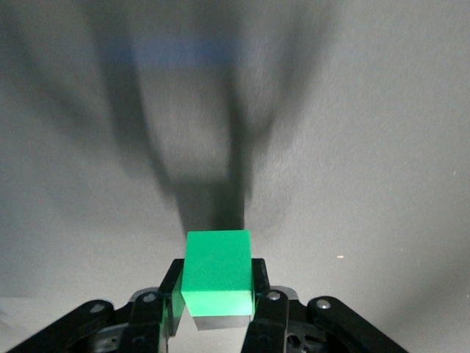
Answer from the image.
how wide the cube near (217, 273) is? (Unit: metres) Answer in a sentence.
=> The cube near (217, 273) has a width of 0.034 metres.
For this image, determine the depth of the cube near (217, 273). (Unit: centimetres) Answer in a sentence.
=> The camera sees the cube near (217, 273) at a depth of 14.0 centimetres.
